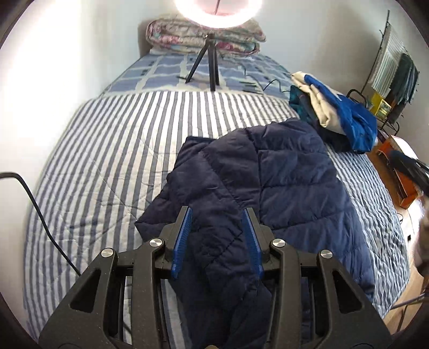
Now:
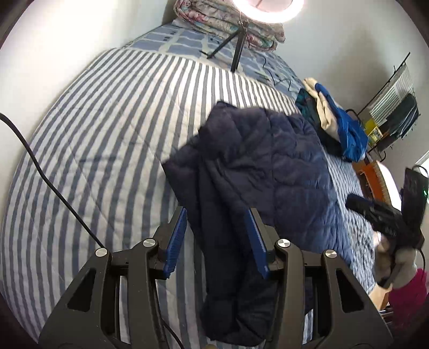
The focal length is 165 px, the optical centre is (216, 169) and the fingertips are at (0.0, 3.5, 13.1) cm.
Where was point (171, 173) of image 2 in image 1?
[143, 232]
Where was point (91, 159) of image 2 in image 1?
[78, 225]
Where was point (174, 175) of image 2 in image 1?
[146, 233]
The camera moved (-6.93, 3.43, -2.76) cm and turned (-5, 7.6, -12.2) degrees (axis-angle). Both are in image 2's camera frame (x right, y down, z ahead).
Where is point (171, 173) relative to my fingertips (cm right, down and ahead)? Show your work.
In image 1: (143, 232)
Lens distortion: too large to triangulate
Estimated depth ≈ 19.7 cm
Right of the camera = (x - centre x) × depth / focal length = (171 - 216) × 19.7 / 165 = -5.4 cm
Down from the camera = (y - centre y) × depth / focal length = (173 - 169) × 19.7 / 165 = 0.5 cm
Offset = (right, down, depth) - fingertips = (-5.4, 0.5, 19.7) - (0.0, 3.5, 13.1) = (-5.4, -3.0, 6.6) cm
Is that point where the fingertips would close? no
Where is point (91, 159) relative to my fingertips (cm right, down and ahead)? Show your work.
In image 1: (78, 225)
Lens distortion: too large to triangulate
Estimated depth ≈ 17.2 cm
Right of the camera ≈ -16.6 cm
Down from the camera ≈ -1.4 cm
Offset = (right, down, depth) - fingertips = (-16.6, -1.4, 17.2) - (0.0, 3.5, 13.1) = (-16.6, -4.9, 4.1) cm
Is that point where the fingertips would close? no
